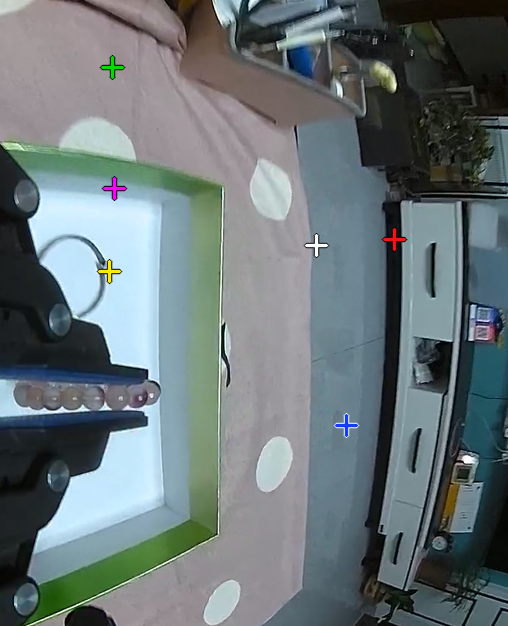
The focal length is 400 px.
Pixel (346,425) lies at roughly 5.3 feet from the camera.
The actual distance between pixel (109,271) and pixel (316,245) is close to 3.7 feet.
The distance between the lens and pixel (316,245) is 4.4 feet.
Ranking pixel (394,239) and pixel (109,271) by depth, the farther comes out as pixel (394,239).
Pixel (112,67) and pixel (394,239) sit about 5.4 feet from each other.
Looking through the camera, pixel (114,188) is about 0.9 feet away.
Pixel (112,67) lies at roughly 0.9 feet from the camera.
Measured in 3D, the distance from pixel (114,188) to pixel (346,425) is 5.0 feet.
